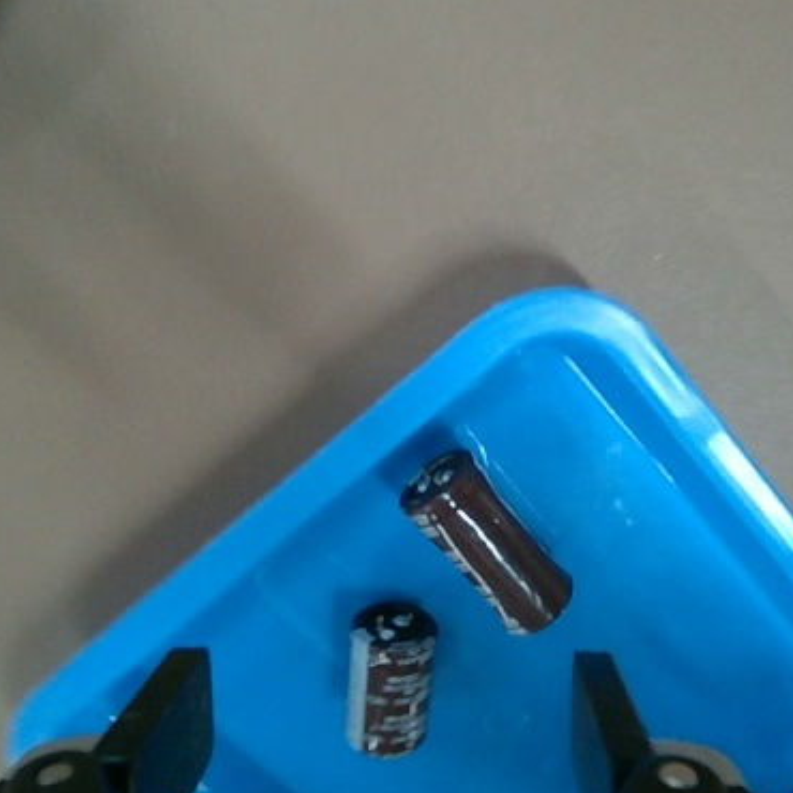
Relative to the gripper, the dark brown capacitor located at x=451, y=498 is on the right.
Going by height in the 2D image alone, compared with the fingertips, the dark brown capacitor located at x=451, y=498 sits higher.
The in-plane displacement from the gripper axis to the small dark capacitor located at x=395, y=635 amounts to 0.6 centimeters left and 2.9 centimeters down.
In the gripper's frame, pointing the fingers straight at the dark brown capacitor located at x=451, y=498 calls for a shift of 1.3 centimeters right and 2.3 centimeters up.
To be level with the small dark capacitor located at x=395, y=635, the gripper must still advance 11.7 centimeters.
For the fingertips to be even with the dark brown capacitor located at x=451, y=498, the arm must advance 9.9 centimeters.
